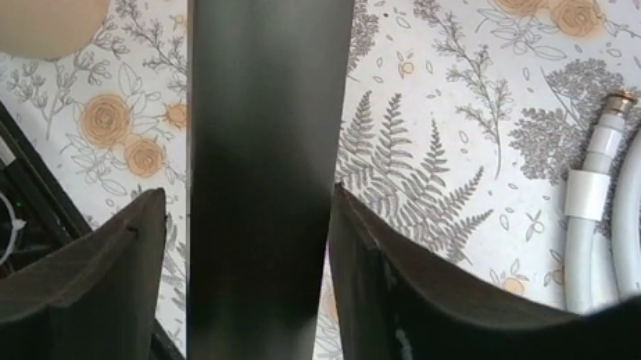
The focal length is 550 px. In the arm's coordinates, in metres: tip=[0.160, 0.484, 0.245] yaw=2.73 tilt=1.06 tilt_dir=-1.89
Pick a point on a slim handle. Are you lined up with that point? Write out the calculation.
Slim handle: at (258, 141)
Where the gripper would land if lowered straight down: (246, 201)
Error right in the image ≈ 0.010 m
Error up in the image ≈ 0.010 m
Image right, in the arm's axes = (cos(yaw), sin(yaw)) = (cos(2.73), sin(2.73)) = (-0.916, 0.400)
Image up, in the arm's axes = (-sin(yaw), cos(yaw)) = (-0.400, -0.916)
Move = error right × image right + error up × image up = 0.010 × (-0.916, 0.400) + 0.010 × (-0.400, -0.916) = (-0.013, -0.005) m
Goal = tip + move = (0.160, 0.484) + (-0.013, -0.005) = (0.147, 0.479) m
Length of the move = √((-0.013)² + (-0.005)²) = 0.014 m
Lined up (within 0.02 m)? 0.014 < 0.02, so yes
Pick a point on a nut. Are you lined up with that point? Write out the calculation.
Nut: at (605, 132)
Where the gripper would land if lowered straight down: (246, 201)
Error right in the image ≈ 0.186 m
Error up in the image ≈ 0.051 m
Image right, in the arm's axes = (cos(yaw), sin(yaw)) = (cos(2.73), sin(2.73)) = (-0.916, 0.400)
Image up, in the arm's axes = (-sin(yaw), cos(yaw)) = (-0.400, -0.916)
Move = error right × image right + error up × image up = 0.186 × (-0.916, 0.400) + 0.051 × (-0.400, -0.916) = (-0.191, 0.028) m
Goal = tip + move = (0.160, 0.484) + (-0.191, 0.028) = (-0.031, 0.512) m
Length of the move = √((-0.191)² + 0.028²) = 0.193 m
Lined up (within 0.02 m)? 0.193 ≥ 0.02, so no
